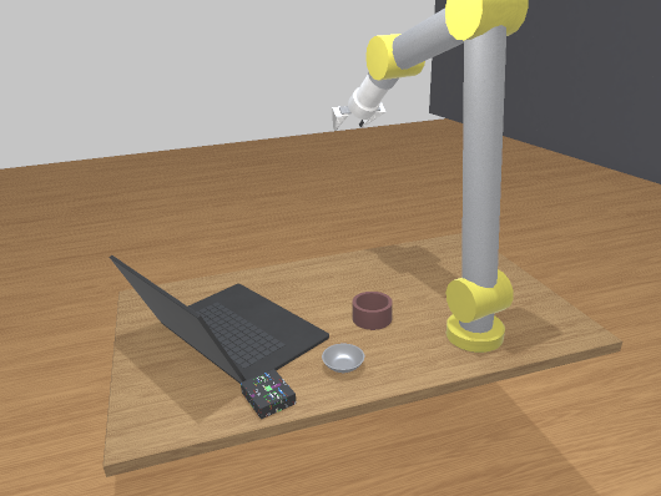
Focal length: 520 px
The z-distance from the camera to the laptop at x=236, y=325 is 1201 mm.
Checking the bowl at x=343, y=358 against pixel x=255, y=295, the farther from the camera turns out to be pixel x=255, y=295.
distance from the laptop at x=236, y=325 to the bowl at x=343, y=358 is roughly 273 mm
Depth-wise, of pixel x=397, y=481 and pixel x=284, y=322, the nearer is pixel x=284, y=322.
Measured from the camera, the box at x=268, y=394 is 967 mm away.
